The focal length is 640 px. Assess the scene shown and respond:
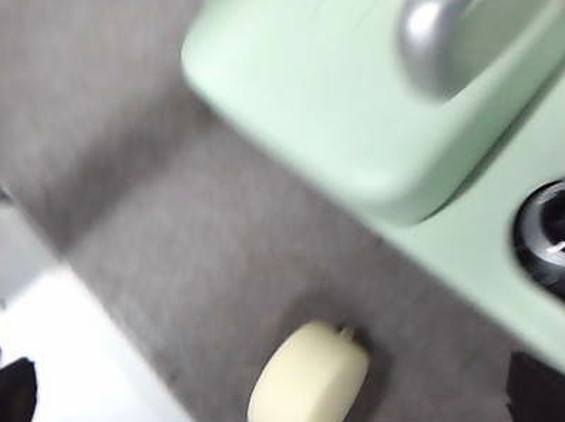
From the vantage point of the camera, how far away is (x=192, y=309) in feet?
1.259

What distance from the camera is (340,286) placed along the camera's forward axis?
1.133 feet

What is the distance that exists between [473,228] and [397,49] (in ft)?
0.257

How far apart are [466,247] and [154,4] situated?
0.345 m

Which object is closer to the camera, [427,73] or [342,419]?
[427,73]

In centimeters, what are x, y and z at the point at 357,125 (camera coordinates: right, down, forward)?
(3.1, -3.6, 26.8)

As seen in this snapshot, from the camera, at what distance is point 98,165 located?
18.36 inches

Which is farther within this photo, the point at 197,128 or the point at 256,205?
the point at 197,128

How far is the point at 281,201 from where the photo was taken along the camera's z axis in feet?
1.252

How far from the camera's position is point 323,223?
1.191 ft

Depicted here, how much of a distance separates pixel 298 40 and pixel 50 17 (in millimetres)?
347

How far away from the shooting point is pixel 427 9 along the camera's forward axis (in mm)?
232

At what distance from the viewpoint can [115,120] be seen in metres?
0.474

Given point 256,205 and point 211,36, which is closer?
point 211,36

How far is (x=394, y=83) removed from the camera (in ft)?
0.871

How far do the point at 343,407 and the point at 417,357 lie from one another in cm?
4.4

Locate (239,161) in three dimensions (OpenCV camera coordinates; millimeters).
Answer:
(-27, -32, 407)
